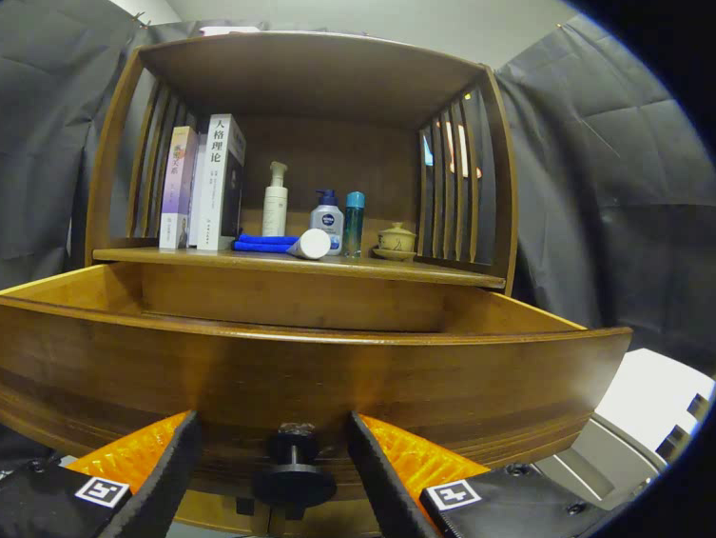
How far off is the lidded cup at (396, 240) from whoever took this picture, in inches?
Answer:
23.6
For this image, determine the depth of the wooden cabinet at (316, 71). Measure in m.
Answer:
0.441
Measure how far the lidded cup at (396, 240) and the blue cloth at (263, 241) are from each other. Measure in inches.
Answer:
10.0
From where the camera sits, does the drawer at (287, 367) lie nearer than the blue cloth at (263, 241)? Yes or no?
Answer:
Yes
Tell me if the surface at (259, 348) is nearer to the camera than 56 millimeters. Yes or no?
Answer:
No
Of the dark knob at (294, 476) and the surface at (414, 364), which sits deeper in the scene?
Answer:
surface at (414, 364)
